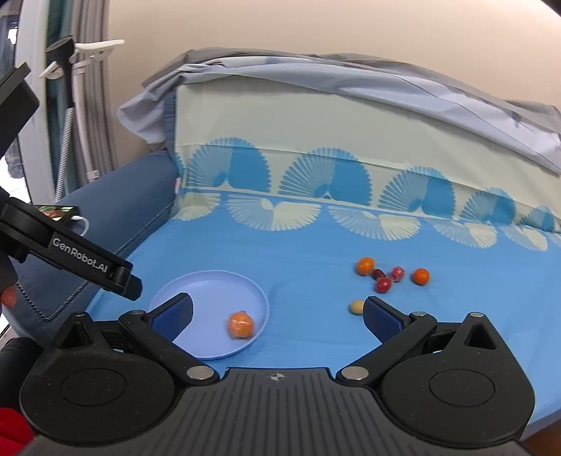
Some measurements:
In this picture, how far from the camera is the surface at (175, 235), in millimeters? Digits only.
647
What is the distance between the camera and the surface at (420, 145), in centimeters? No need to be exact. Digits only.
68
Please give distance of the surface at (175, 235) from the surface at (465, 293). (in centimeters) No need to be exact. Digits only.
71
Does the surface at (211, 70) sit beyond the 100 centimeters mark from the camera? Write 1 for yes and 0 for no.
0
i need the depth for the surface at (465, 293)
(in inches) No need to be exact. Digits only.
18
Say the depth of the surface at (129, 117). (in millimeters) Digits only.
721
